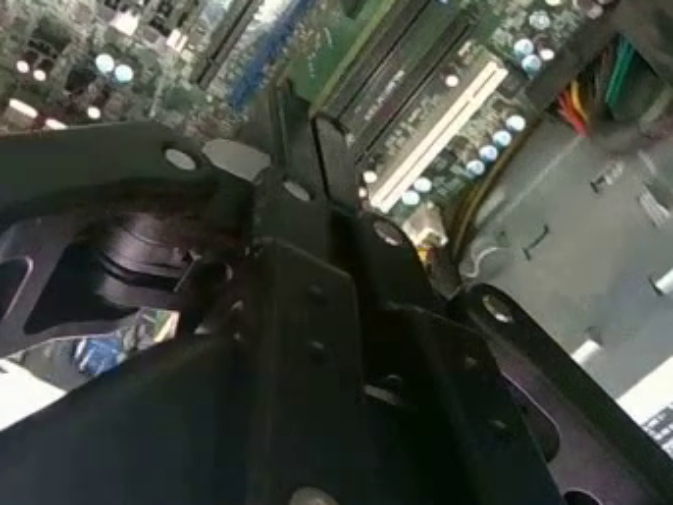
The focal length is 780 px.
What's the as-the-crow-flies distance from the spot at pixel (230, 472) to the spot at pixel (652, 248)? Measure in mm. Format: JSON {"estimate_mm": 233}
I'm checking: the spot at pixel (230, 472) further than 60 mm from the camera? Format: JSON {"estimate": true}
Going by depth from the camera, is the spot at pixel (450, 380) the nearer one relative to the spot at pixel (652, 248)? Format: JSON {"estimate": true}
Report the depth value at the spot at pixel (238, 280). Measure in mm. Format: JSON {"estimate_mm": 102}
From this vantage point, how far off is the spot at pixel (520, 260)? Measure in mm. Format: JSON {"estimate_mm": 333}
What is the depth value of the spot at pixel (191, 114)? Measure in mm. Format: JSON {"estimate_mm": 351}
